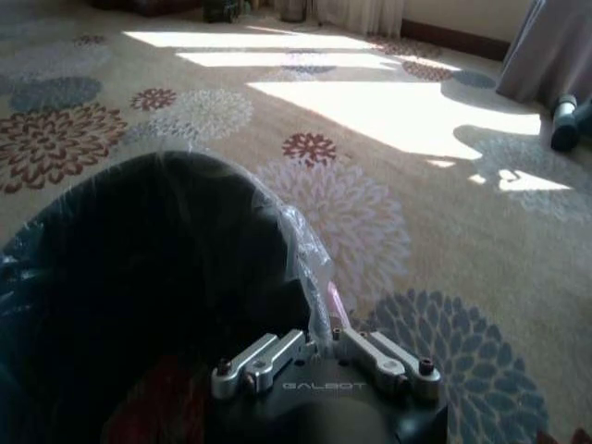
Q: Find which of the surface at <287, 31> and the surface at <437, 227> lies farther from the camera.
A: The surface at <287, 31>
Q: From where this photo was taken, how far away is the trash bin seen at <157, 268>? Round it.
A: 0.22 m
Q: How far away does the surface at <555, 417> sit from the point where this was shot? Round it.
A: 0.58 m
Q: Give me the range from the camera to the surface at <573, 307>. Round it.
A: 0.74 m
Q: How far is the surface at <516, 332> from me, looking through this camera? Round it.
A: 0.69 m
